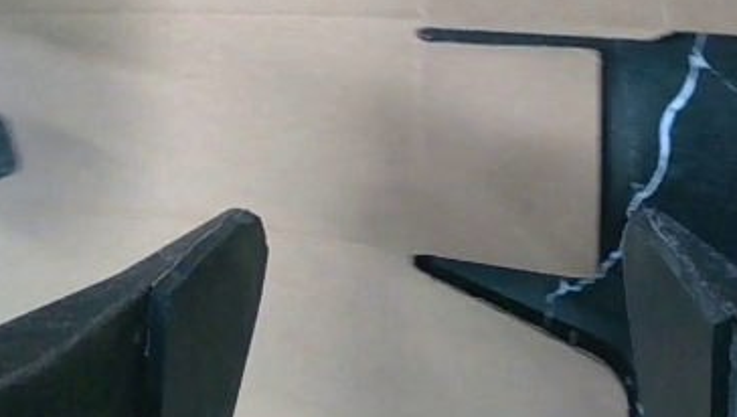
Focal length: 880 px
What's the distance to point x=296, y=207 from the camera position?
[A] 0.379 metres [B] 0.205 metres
[B] 0.205 metres
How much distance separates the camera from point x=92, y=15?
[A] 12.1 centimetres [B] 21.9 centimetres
[B] 21.9 centimetres
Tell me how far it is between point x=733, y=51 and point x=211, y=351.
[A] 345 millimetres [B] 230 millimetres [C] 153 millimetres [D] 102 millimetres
[D] 102 millimetres
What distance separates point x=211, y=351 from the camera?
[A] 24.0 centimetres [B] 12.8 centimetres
[B] 12.8 centimetres
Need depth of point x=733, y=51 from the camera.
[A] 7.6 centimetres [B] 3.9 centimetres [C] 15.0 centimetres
[C] 15.0 centimetres
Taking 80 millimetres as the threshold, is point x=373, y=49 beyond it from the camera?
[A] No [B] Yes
[B] Yes
